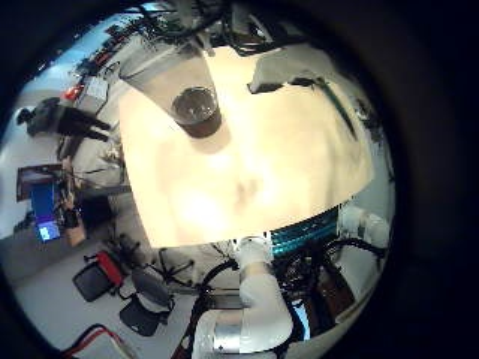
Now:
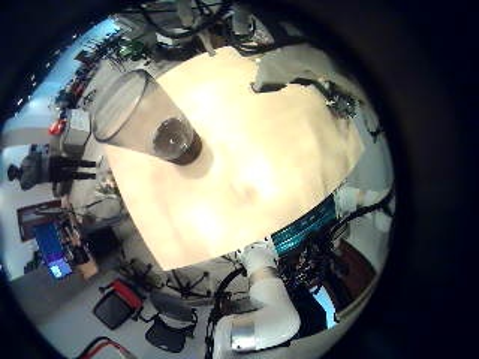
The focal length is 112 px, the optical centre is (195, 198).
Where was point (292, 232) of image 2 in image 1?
[289, 236]
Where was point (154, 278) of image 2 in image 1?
[140, 258]
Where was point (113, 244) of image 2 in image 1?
[106, 214]
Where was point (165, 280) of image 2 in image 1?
[150, 261]
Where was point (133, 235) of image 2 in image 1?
[128, 210]
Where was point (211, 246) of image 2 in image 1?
[207, 229]
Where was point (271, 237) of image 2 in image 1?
[270, 234]
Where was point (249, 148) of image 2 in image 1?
[267, 139]
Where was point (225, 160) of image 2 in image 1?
[241, 144]
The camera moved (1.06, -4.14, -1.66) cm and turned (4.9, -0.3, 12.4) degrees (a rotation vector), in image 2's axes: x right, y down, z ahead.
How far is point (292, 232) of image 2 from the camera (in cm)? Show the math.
Same point in image 1: (289, 236)
Lens distortion: too large to triangulate
Depth by eye: about 32.3 cm
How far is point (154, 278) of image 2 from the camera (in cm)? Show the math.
Same point in image 1: (140, 258)
Lens distortion: too large to triangulate
Depth by eye: about 150.9 cm
